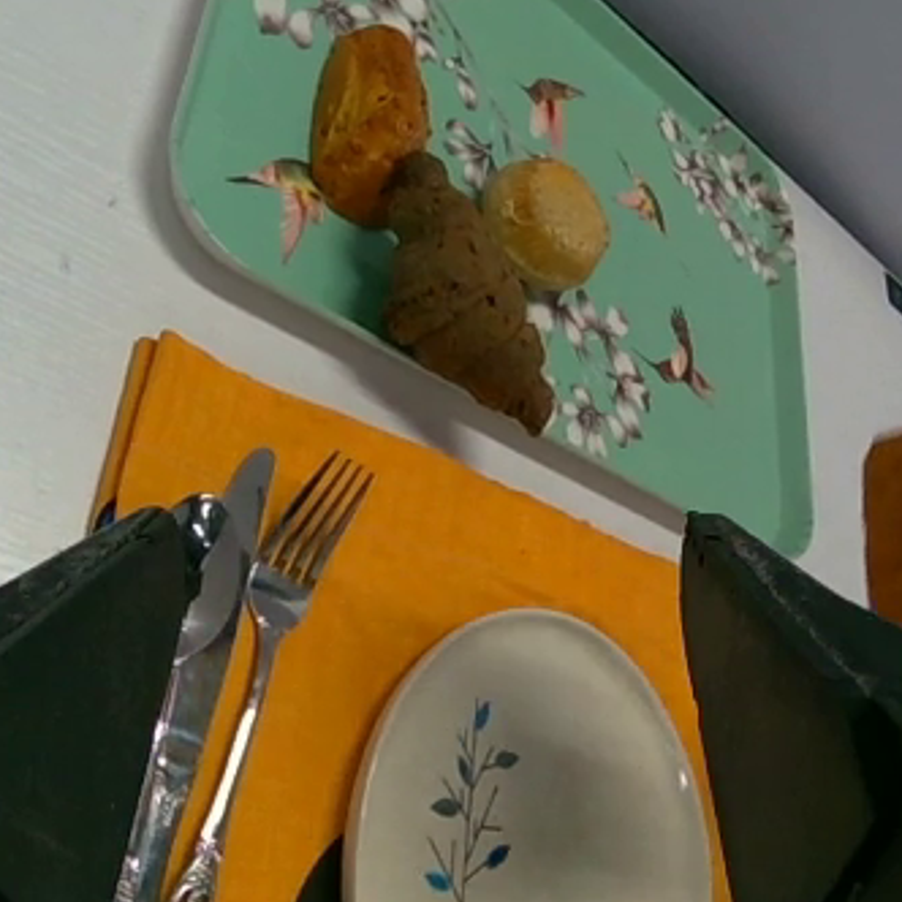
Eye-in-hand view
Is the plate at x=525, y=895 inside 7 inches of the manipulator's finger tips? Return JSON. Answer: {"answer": false}
